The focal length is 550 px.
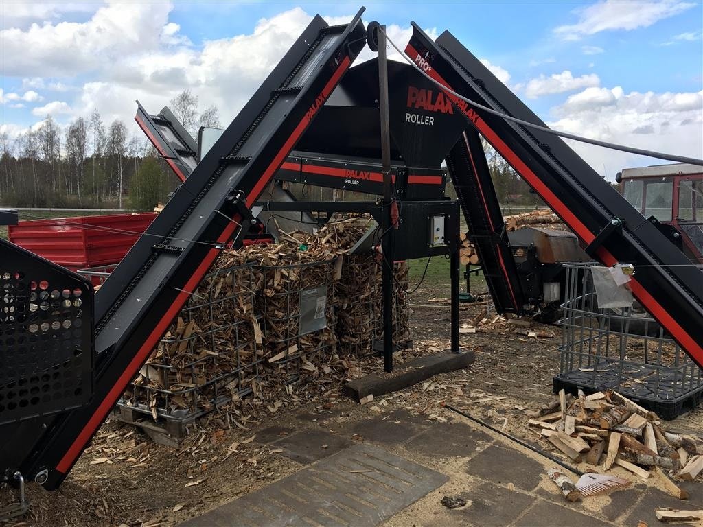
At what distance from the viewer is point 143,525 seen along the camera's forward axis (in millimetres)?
3664

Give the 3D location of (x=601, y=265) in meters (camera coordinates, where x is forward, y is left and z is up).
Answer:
(5.57, -2.54, -0.02)

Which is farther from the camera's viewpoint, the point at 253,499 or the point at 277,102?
the point at 277,102

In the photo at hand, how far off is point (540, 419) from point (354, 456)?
197 centimetres

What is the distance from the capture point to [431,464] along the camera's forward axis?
4617 millimetres

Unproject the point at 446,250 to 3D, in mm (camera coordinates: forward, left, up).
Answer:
(7199, -1247, 167)

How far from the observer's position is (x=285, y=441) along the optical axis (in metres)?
5.09

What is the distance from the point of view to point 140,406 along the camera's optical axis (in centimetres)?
527

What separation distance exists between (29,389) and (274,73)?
11.1ft

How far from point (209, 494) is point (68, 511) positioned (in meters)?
1.03

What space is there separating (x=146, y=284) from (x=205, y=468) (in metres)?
1.73

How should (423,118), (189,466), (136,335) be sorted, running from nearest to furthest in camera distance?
(136,335) → (189,466) → (423,118)

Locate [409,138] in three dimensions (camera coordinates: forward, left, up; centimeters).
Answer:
(686, -73, 156)

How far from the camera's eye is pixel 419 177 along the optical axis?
700cm

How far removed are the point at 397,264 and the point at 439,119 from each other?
200 cm

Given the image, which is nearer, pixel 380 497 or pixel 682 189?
pixel 380 497

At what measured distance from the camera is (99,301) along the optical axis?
12.4 feet

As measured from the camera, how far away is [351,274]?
22.9 feet

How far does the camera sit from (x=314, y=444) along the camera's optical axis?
5047 mm

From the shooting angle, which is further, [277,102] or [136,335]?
[277,102]

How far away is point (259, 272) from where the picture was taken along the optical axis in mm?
5859

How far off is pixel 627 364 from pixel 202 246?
489cm

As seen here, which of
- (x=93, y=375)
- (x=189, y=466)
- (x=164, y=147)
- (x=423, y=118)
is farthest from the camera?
(x=164, y=147)
